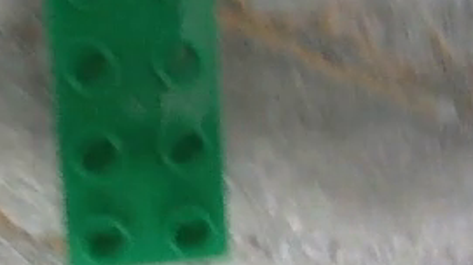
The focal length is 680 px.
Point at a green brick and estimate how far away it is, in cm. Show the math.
Pixel: (130, 0)
Opposite edges: (55, 107), (218, 96)
Span in the image = √((218 - 55)² + (107 - 96)²) = 163 px
Actual span ≈ 3.0 cm
Depth = focal length · actual span / span in the image = 680 · 3.0 / 163 = 12.5 cm
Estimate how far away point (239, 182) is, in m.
0.15
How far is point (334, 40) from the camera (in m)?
0.15
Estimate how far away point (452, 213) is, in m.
0.16
